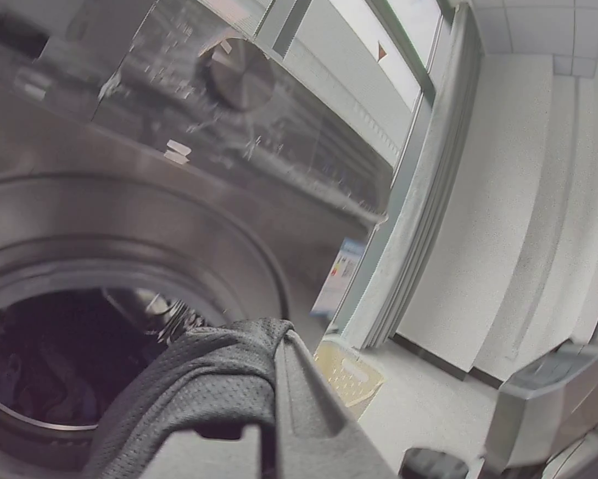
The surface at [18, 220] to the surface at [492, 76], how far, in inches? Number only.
125.1

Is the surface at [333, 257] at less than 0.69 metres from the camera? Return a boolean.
true

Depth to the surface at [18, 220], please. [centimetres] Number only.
13.5

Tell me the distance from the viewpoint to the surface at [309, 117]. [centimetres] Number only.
26.0

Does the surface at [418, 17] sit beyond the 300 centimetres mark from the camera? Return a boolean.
false

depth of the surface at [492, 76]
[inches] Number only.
83.7

